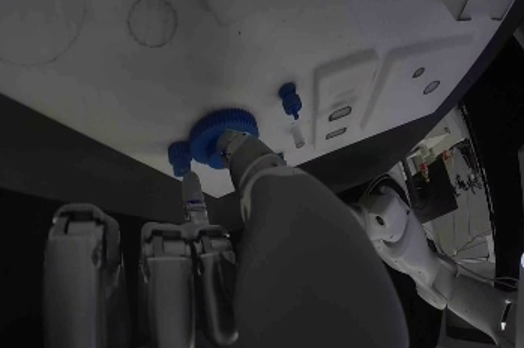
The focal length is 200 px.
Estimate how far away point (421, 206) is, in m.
1.15
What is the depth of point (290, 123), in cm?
18.8
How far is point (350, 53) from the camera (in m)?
0.12
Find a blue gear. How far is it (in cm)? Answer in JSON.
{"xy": [203, 137], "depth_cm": 14.9}
